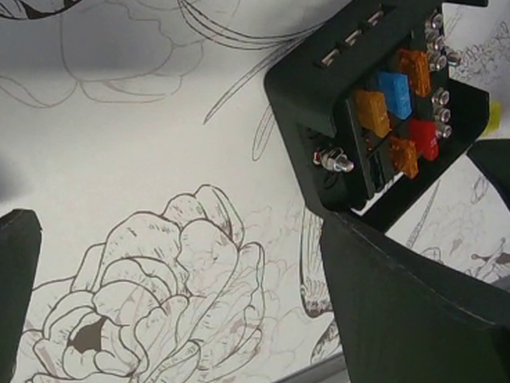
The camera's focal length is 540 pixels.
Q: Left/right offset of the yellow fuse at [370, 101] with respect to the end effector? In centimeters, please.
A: 7.2 cm right or so.
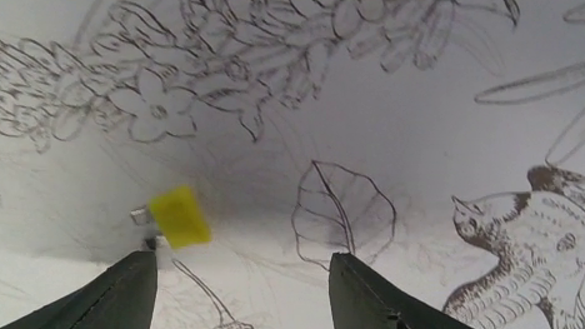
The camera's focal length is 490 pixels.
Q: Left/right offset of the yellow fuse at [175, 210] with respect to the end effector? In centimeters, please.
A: 1.6 cm left or so.
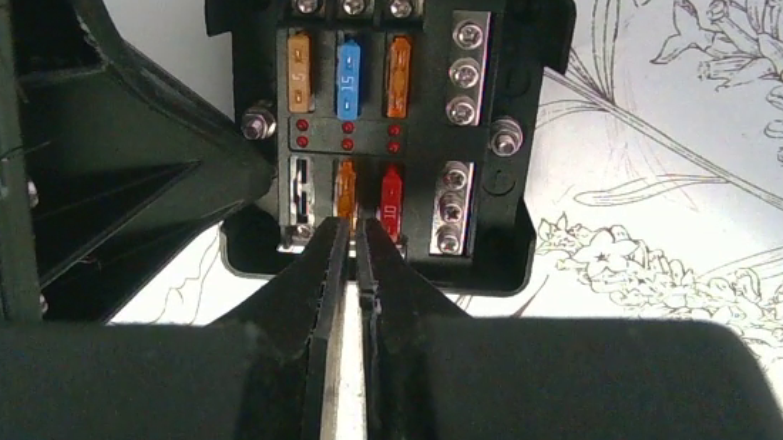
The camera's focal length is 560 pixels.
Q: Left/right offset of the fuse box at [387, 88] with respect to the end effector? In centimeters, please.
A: 1.3 cm right or so.
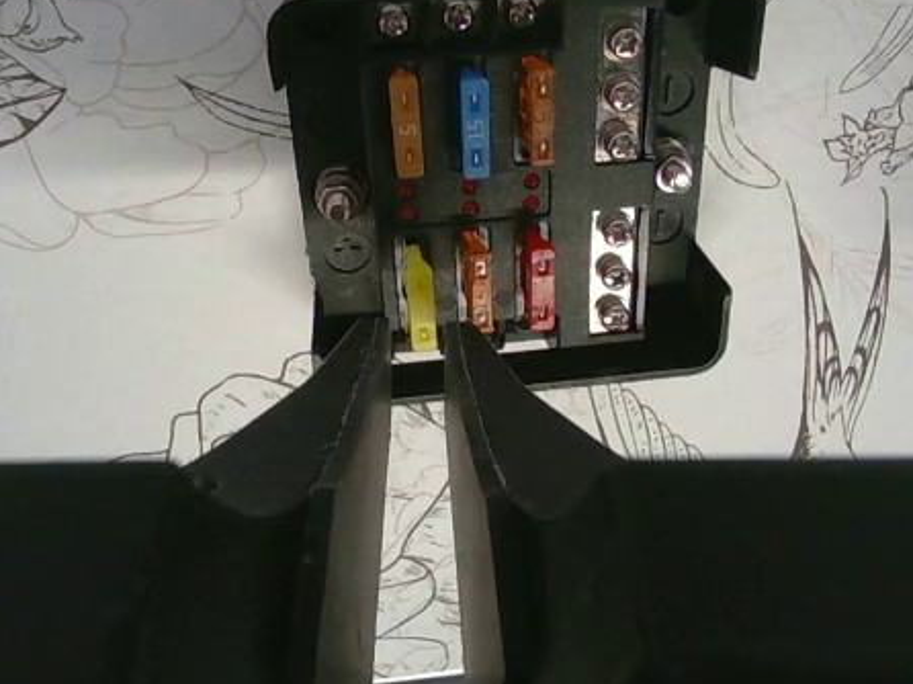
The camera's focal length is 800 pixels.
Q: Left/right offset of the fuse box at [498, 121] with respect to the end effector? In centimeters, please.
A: 2.0 cm right or so.
